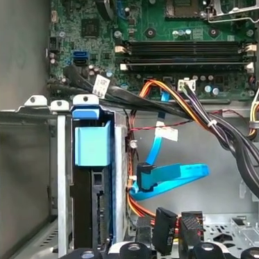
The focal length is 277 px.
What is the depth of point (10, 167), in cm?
24.1
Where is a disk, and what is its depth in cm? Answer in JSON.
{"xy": [92, 196], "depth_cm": 18.9}
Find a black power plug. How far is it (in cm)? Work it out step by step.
Position in the image: (164, 226)
Opposite edges: (160, 252), (167, 210)
Apparent size = √((167 - 160)² + (252 - 210)²) = 43 px
True size ≈ 2.5 cm
Distance from the camera = focal length · true size / apparent size = 277 · 2.5 / 43 = 16.1 cm
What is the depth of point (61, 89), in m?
0.277
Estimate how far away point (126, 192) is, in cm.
25.0
